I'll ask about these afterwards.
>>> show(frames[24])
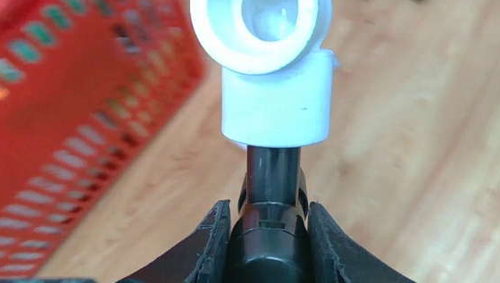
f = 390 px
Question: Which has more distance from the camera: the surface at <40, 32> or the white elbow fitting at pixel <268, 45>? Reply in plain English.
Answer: The surface at <40, 32>, it's more distant.

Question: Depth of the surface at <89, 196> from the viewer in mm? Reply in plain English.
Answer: About 414 mm from the camera.

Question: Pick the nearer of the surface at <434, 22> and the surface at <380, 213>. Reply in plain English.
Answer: Looks like the surface at <380, 213>.

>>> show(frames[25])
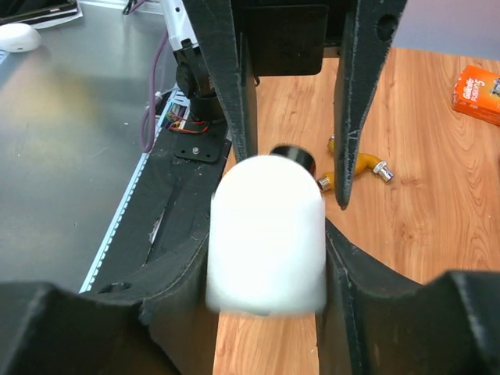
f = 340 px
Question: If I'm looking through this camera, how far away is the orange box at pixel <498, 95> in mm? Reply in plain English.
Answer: Its depth is about 551 mm.

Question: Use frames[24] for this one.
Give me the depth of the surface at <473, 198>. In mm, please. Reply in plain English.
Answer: Estimated at 345 mm.

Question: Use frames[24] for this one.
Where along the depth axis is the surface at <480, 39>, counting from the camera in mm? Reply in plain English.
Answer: It's roughly 408 mm from the lens.

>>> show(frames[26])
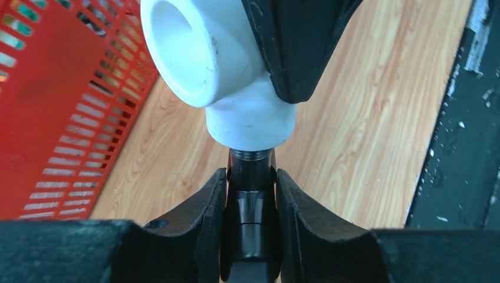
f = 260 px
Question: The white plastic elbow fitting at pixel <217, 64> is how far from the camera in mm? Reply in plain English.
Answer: Depth: 60 mm.

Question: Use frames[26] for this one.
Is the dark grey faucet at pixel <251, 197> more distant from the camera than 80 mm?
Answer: yes

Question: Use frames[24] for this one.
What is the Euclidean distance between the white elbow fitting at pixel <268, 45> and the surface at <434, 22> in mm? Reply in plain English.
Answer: 396 mm or so.

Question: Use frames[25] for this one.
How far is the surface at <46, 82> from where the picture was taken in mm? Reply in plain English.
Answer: Looks like 616 mm.

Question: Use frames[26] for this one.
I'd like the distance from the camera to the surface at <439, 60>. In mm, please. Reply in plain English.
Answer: It's 300 mm away.

